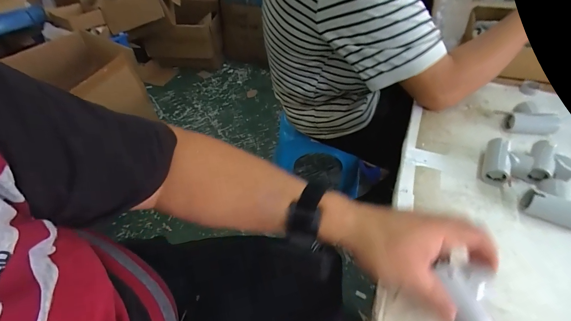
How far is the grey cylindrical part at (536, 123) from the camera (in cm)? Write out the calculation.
Opposite edges: (505, 122), (560, 125)
True span ≈ 9.5 cm
Span in the image = sqrt((560 - 505)^2 + (125 - 122)^2) = 55 px
Focal length ≈ 280 px
Distance = focal length * true span / span in the image = 280 * 9.5 / 55 = 48.4 cm
